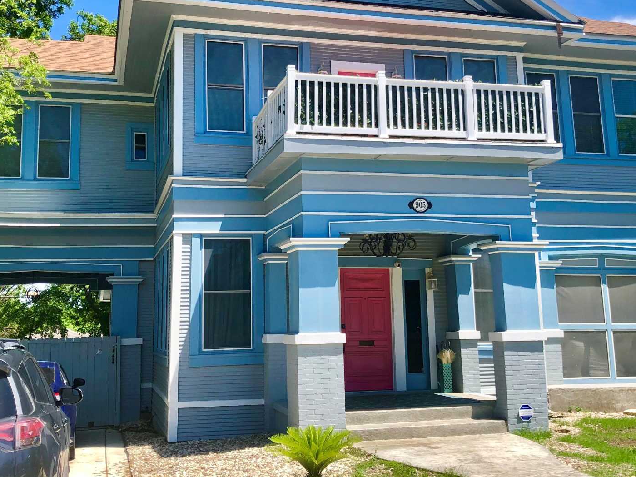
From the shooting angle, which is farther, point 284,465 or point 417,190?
point 417,190

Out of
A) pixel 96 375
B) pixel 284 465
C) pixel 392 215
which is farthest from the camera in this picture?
pixel 96 375

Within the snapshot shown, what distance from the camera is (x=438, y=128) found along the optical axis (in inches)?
438

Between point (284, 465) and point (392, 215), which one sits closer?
point (284, 465)

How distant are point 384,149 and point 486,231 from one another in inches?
81.2

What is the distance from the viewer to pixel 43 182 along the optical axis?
15.5 metres

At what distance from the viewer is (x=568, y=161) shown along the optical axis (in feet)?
50.7

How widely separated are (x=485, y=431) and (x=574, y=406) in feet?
9.96

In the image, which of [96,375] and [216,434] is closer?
[216,434]

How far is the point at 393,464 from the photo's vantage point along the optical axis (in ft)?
29.2

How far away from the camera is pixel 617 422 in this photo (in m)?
12.1

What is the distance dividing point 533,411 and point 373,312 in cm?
388

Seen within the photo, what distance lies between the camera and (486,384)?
45.8ft

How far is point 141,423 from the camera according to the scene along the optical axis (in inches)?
577

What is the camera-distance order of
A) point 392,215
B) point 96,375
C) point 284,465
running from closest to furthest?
point 284,465
point 392,215
point 96,375

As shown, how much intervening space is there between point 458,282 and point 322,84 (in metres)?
4.75

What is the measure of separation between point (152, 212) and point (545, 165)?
8200 mm

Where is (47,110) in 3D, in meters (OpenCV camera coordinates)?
(-5.79, -2.75, 15.79)

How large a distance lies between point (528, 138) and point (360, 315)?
4710mm

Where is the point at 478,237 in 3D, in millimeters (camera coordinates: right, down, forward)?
(2735, -25, 12902)

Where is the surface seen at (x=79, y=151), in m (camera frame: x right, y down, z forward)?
(-5.07, -1.85, 15.76)

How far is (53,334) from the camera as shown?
107 feet

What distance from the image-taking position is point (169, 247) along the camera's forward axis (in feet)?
42.9
